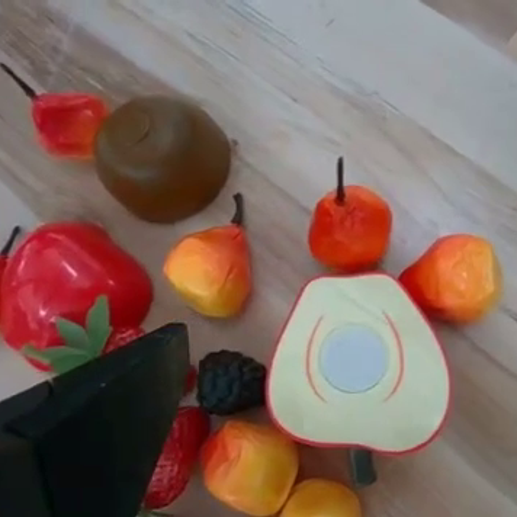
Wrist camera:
how far up or down should you move the gripper, in its own frame, to line up on the dark berry @ column 231, row 381?
Answer: down by 3.8 centimeters
Please report the left/right offset of the small orange fruit @ column 453, row 276 from the gripper.
Answer: right by 3.2 centimeters
how far ahead of the gripper tips is the dark berry @ column 231, row 381 along its axis
Answer: ~4.0 centimeters
How should the TCP move vertically in its camera image, up or down, to point straight at the halved apple @ column 356, row 362?
Answer: down
From the tips of the fingers, how far forward along the approach axis is the halved apple @ column 356, row 362?
Answer: ~3.0 centimeters
Need the left-right offset of the pear @ column 208, row 272 wrt the fingertips.
Answer: left by 4.7 centimeters
How far away from the viewer does the pear @ column 208, row 272 sit?
Answer: ~16.0 centimeters
